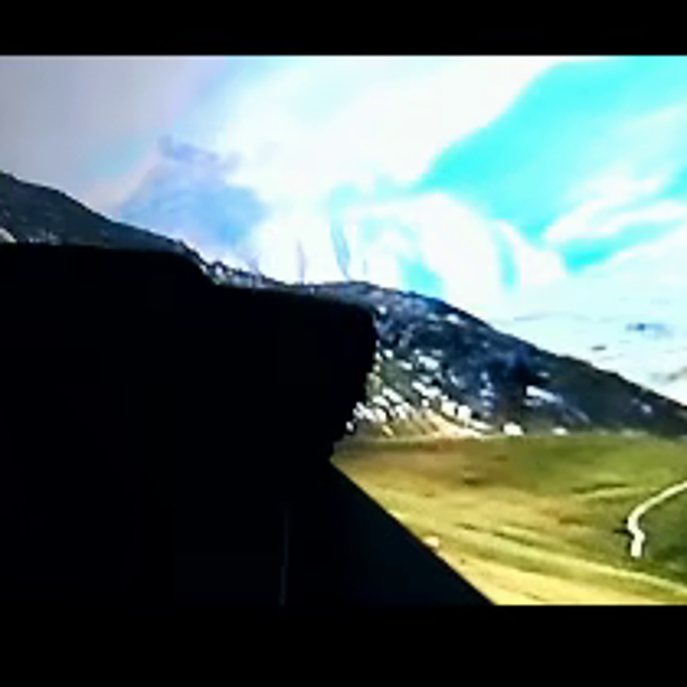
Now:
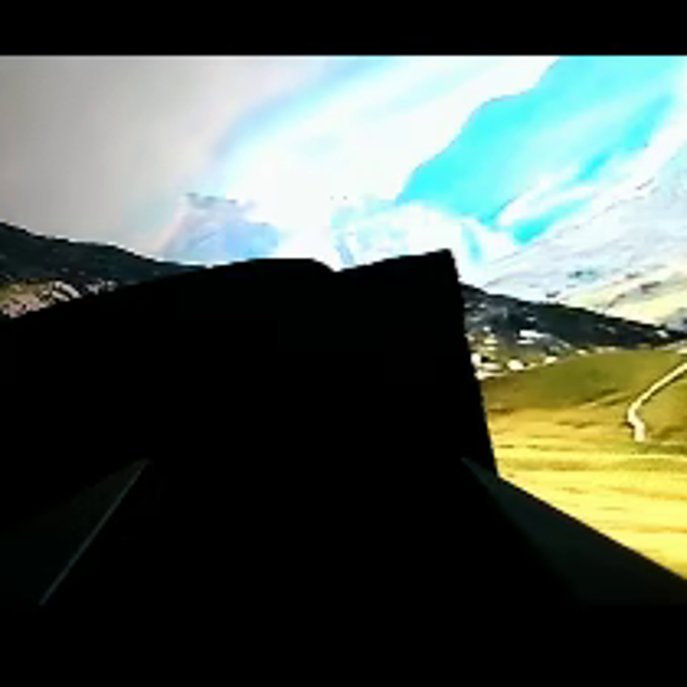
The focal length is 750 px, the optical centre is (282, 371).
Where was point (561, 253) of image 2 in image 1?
[621, 294]
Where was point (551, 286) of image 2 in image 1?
[599, 336]
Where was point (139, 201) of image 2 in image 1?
[104, 139]
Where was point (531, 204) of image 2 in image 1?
[593, 221]
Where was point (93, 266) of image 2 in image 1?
[36, 213]
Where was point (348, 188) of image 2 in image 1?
[357, 161]
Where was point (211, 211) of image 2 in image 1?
[186, 164]
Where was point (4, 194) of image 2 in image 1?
out of view
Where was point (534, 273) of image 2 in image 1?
[583, 315]
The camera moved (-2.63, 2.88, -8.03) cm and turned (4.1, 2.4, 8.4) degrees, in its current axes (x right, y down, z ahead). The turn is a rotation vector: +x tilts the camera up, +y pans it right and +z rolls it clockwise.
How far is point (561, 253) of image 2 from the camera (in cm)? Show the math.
Same point in image 1: (621, 294)
Lens distortion: small
Corrected for the turn = (621, 294) rotated by (-4.1, -2.4, -8.4) degrees = (571, 303)
Parallax in y = 303 - 253 = 50 px
Pixels from centre = 303 - 371 = -68 px
Depth = (focal length * move down - pixels from centre * move ahead) / parallax = (750 * 2.88 - (-68) * (-8.03)) / 50 = (2160 - 546.04) / 50 = 1613.96 / 50 = 32.3 cm
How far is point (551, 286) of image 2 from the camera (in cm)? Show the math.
Same point in image 1: (599, 336)
Lens distortion: small
Corrected for the turn = (599, 336) rotated by (-4.1, -2.4, -8.4) degrees = (557, 347)
Parallax in y = 347 - 286 = 61 px
Pixels from centre = 347 - 371 = -24 px
Depth = (focal length * move down - pixels from centre * move ahead) / parallax = (750 * 2.88 - (-24) * (-8.03)) / 61 = (2160 - 192.72) / 61 = 1967.28 / 61 = 32.3 cm
